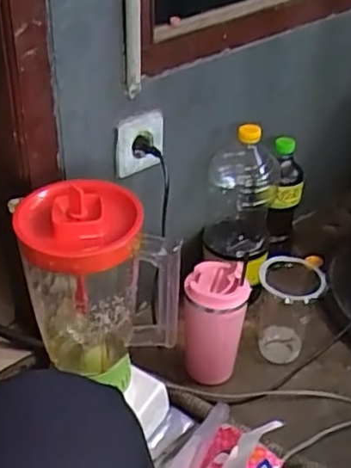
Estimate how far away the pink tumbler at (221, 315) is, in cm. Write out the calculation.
Edge pixels: (215, 260), (215, 385)
Physical size ≈ 17.5 cm
Size in the image = 385 − 260 = 125 px
Focal length ≈ 630 px
Distance = focal length × physical size ÷ size in the image = 630 × 17.5 ÷ 125 = 88.2 cm
